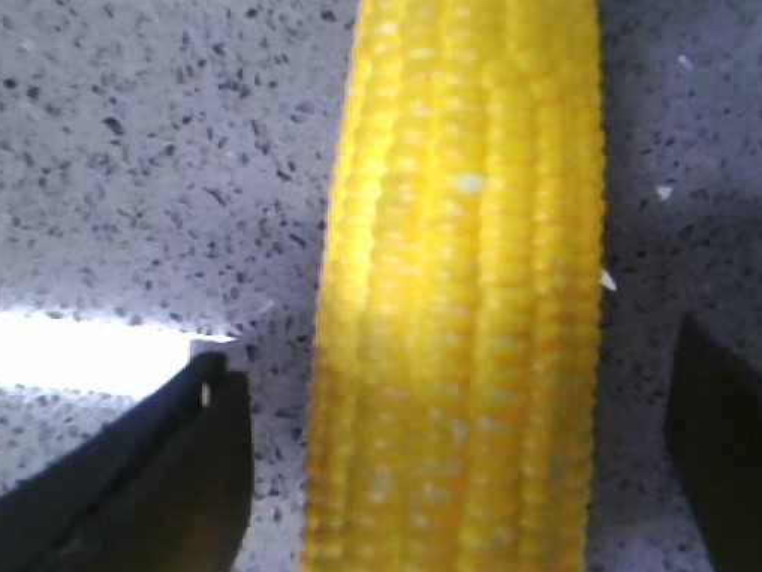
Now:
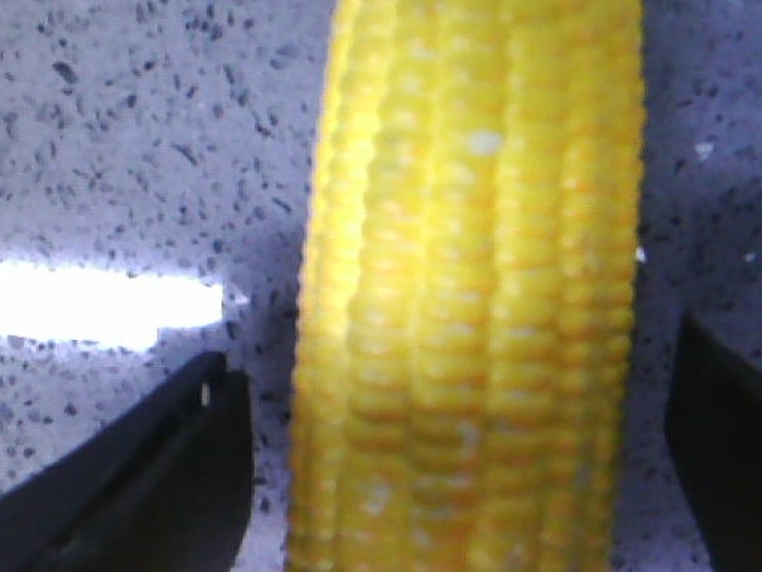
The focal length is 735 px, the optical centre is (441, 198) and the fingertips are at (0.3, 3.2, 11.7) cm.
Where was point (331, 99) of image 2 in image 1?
[346, 148]
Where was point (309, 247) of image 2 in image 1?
[324, 273]
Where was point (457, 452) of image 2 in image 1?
[448, 444]
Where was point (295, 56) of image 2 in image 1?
[312, 111]
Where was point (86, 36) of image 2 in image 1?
[133, 95]
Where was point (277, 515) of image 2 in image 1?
[289, 523]
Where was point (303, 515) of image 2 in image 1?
[316, 508]
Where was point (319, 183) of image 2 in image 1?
[334, 218]
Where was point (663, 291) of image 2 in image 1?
[632, 317]
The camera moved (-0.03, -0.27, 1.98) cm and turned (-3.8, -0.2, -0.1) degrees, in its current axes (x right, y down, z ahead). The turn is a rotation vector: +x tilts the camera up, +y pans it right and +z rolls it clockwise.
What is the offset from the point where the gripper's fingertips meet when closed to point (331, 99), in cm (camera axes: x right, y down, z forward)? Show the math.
Same point in image 1: (346, 148)
Lens distortion: small
Corrected for the turn = (346, 148) rotated by (3.8, 0.2, 0.1) degrees = (348, 99)
Disparity in x = 348 - 331 = 17 px
Pixels from centre = 348 - 441 = -93 px
Depth = (focal length · move right - pixels from centre · move ahead) / disparity = (735 · (-0.03) - (-93) · 1.98) / 17 = (-22.05 - (-184.14)) / 17 = 162.09 / 17 = 9.5 cm
Right of the camera = (x - centre x) · depth / focal length = (331 - 441) · 9.5 / 735 = -1.4 cm
Down from the camera = (y - centre y) · depth / focal length = (99 - 198) · 9.5 / 735 = -1.3 cm
Offset = (right, down, depth) - fingertips = (-1.4, -1.3, 9.5) - (0.3, 3.2, 11.7) = (-1.7, -4.5, -2.2) cm
Between the fingers? no
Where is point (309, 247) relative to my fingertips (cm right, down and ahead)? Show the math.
Same point in image 1: (324, 273)
Lens distortion: small
Corrected for the turn = (324, 273) rotated by (3.8, 0.2, 0.1) degrees = (327, 224)
Disparity in y = 224 - 247 = -23 px
Pixels from centre = 224 - 198 = 26 px
Depth = (focal length · move down - pixels from centre · move ahead) / disparity = (735 · (-0.27) - 26 · 1.98) / (-23) = (-198.45 - 51.48) / (-23) = -249.93 / (-23) = 10.9 cm
Right of the camera = (x - centre x) · depth / focal length = (309 - 441) · 10.9 / 735 = -2.0 cm
Down from the camera = (y - centre y) · depth / focal length = (247 - 198) · 10.9 / 735 = 0.7 cm
Offset = (right, down, depth) - fingertips = (-2.0, 0.7, 10.9) - (0.3, 3.2, 11.7) = (-2.3, -2.5, -0.8) cm
Between the fingers? no
